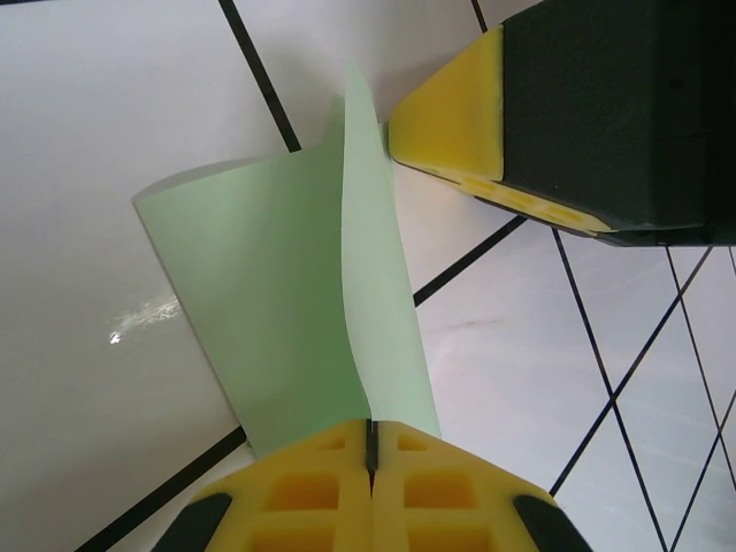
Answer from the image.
- farther from viewpoint the point at (x=242, y=482) vs the point at (x=353, y=69): point at (x=353, y=69)
- farther from viewpoint the point at (x=558, y=414) vs the point at (x=455, y=493): point at (x=558, y=414)
- farther from viewpoint the point at (x=294, y=365) vs the point at (x=454, y=362): point at (x=454, y=362)
- the point at (x=430, y=488) observed depth (mm): 70
